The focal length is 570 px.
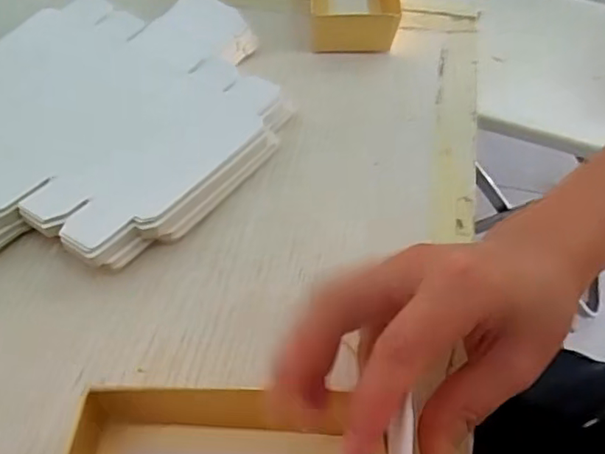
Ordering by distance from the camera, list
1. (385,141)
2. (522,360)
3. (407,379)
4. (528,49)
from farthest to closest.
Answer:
1. (528,49)
2. (385,141)
3. (522,360)
4. (407,379)

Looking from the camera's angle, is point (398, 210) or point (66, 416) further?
point (398, 210)

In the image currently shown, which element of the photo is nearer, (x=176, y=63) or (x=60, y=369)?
(x=60, y=369)

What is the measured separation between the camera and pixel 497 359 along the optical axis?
211 millimetres

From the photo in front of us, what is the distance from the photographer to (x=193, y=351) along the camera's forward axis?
26.7cm

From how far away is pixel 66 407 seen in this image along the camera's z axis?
24.7cm

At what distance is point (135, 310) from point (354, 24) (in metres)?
0.246

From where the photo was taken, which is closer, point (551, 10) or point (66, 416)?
point (66, 416)

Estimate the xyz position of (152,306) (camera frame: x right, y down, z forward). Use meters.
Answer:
(-0.075, 0.039, 0.280)

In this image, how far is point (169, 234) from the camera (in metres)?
0.294

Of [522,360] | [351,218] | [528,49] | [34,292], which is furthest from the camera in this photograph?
[528,49]

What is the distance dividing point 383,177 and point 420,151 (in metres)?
0.033

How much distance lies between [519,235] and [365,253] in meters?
0.079

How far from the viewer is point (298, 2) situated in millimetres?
456

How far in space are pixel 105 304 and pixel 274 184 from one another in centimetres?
11.7

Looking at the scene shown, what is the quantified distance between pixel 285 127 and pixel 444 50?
14.4 centimetres

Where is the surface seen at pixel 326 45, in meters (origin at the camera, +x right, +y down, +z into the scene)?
(0.017, -0.131, 0.409)

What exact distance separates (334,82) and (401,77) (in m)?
0.048

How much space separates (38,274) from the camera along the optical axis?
28.4 cm

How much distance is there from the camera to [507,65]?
3.033ft

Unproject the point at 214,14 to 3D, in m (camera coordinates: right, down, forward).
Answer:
(-0.062, -0.149, 0.393)

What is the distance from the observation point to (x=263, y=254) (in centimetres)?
30.4

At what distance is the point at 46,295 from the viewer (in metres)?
0.279
